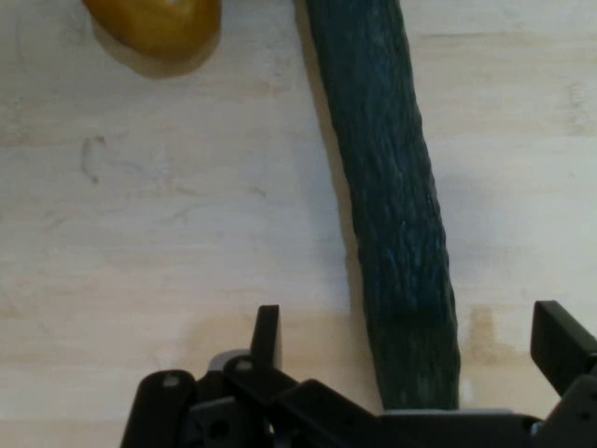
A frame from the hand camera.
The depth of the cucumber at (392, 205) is 8.1 inches.
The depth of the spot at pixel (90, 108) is 9.9 inches.
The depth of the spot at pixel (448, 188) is 9.2 inches.
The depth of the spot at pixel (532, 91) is 9.4 inches.
